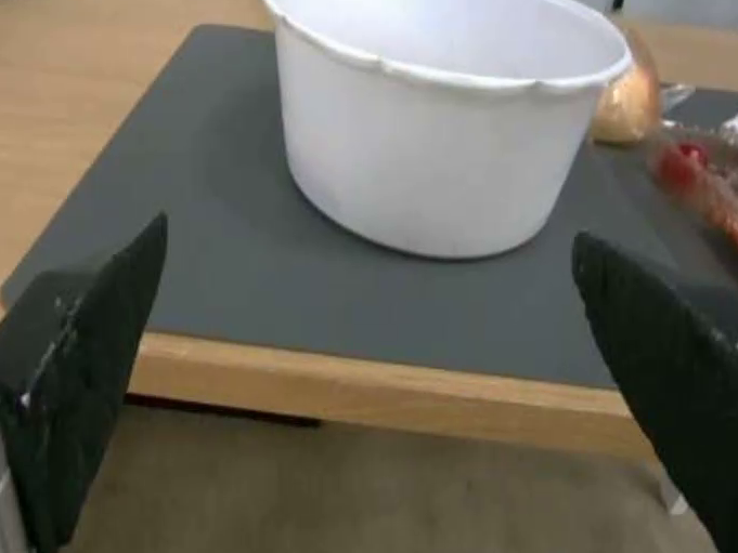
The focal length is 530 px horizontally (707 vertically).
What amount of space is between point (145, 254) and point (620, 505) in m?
1.32

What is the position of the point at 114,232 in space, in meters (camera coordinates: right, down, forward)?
(-0.152, -0.020, 0.305)

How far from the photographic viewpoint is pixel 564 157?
0.32 m

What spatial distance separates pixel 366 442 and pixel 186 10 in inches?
33.77

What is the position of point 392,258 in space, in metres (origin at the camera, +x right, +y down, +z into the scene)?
(0.014, -0.009, 0.324)

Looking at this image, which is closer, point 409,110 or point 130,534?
point 409,110

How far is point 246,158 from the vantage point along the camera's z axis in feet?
1.25

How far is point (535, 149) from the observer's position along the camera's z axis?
0.29m

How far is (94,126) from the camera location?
0.39 meters

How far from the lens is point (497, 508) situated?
1180mm

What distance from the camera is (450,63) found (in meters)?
0.44

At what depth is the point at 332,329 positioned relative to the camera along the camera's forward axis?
0.28 meters

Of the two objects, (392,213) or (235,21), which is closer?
(392,213)

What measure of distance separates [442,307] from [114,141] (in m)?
0.25

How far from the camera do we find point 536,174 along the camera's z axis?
0.31 m

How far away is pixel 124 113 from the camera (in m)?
0.41

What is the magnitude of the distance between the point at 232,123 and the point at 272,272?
0.505 ft

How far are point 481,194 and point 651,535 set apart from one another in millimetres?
1134

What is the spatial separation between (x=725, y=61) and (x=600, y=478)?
2.594 feet

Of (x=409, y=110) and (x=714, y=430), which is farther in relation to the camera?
(x=409, y=110)

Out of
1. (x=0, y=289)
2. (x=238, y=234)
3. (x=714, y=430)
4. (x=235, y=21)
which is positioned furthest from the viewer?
(x=235, y=21)

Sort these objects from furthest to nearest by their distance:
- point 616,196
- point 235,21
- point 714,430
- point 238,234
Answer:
1. point 235,21
2. point 616,196
3. point 238,234
4. point 714,430

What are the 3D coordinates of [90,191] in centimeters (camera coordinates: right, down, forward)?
(-18.0, -4.2, 32.8)
